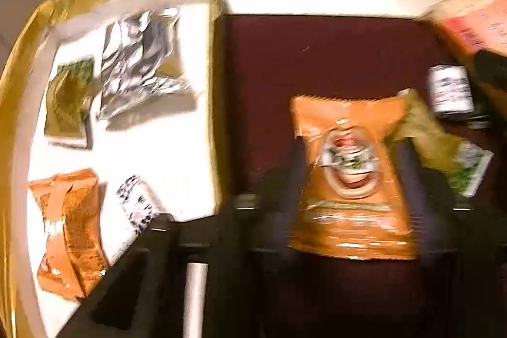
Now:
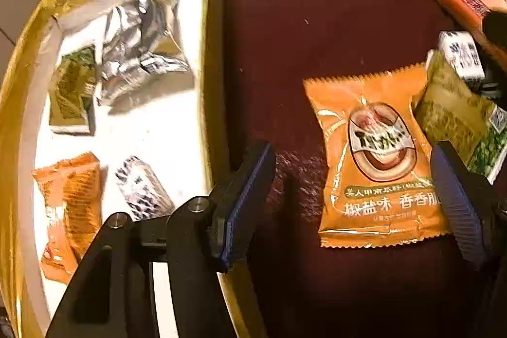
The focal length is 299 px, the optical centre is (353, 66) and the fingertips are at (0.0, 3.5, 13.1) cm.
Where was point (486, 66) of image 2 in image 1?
[476, 99]
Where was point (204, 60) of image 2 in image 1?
[211, 86]
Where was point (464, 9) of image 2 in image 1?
[458, 39]
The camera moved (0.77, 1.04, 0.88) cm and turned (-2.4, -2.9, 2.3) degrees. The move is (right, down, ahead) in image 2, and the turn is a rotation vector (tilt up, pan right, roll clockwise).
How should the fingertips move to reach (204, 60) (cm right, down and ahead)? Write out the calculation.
In image 1: (211, 86)
Lens distortion: too large to triangulate
Estimated depth ≈ 12.4 cm
Right of the camera ≈ -6.8 cm
Down from the camera ≈ -0.3 cm
From the fingertips = (right, down, depth) - fingertips = (-6.8, -0.3, 12.4) - (0.0, 3.5, 13.1) = (-6.8, -3.8, -0.7) cm
If I closed now, would that point be between the fingertips? no
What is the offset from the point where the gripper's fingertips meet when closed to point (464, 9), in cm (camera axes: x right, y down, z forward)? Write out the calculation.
In image 1: (458, 39)
Lens distortion: too large to triangulate
Estimated depth ≈ 17.0 cm
Right of the camera ≈ 6.8 cm
Down from the camera ≈ -3.4 cm
From the fingertips = (right, down, depth) - fingertips = (6.8, -3.4, 17.0) - (0.0, 3.5, 13.1) = (6.8, -6.9, 3.9) cm
If I closed now, would that point be between the fingertips? no
